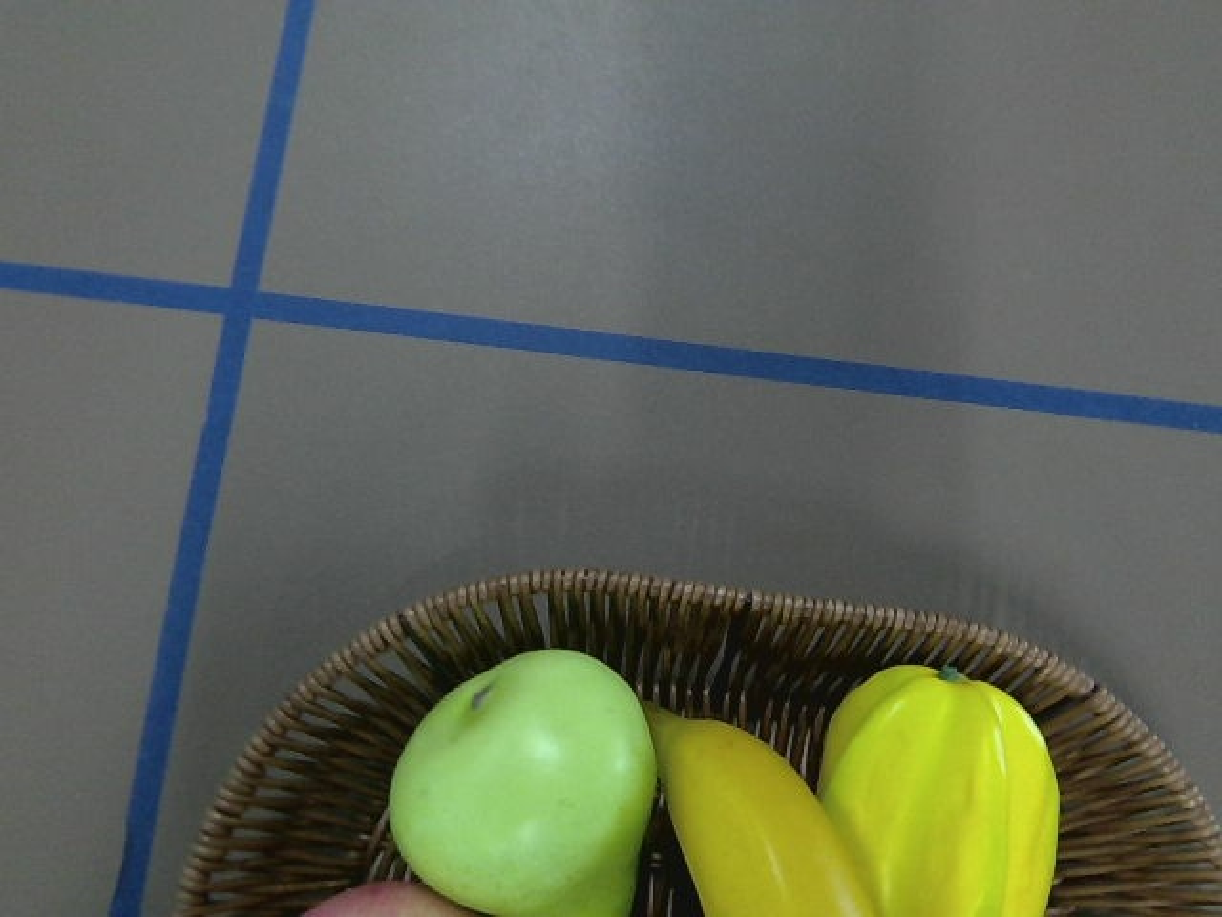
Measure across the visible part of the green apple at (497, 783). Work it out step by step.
True span ≈ 7.4 cm
Opposite edges: (392, 783), (655, 783)
Apparent span = 655 − 392 = 263 px
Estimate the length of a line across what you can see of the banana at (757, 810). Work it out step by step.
True span ≈ 3.8 cm
Opposite edges: (678, 839), (813, 791)
Apparent span = √((813 − 678)² + (839 − 791)²) = 143 px
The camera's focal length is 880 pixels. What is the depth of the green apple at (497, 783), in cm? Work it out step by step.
Distance from the camera = focal length × true span / apparent span = 880 × 7.4 / 263 = 24.8 cm
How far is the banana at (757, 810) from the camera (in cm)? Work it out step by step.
Distance from the camera = focal length × true span / apparent span = 880 × 3.8 / 143 = 23.4 cm
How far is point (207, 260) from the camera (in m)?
0.318
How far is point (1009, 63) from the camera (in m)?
0.335
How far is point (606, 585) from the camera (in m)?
0.261
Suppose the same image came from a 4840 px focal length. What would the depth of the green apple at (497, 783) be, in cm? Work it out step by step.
Distance from the camera = focal length × true span / apparent span = 4840 × 7.4 / 263 = 136.2 cm
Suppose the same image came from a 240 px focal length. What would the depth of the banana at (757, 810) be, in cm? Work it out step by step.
Distance from the camera = focal length × true span / apparent span = 240 × 3.8 / 143 = 6.4 cm
